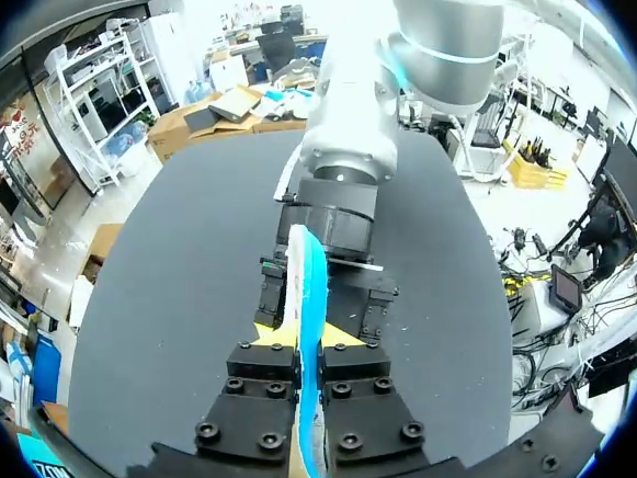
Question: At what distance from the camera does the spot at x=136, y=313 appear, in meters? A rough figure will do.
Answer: It's about 0.26 m away.

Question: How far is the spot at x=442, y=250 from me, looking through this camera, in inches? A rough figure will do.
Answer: About 11 in from the camera.

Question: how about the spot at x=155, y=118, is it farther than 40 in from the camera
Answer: Yes.

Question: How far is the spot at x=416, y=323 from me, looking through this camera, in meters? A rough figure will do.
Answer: The spot at x=416, y=323 sits about 0.23 m away.

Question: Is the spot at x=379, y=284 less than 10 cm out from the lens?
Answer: No.

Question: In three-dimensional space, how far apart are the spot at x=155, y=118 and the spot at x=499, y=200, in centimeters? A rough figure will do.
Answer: It comes to 417 cm.

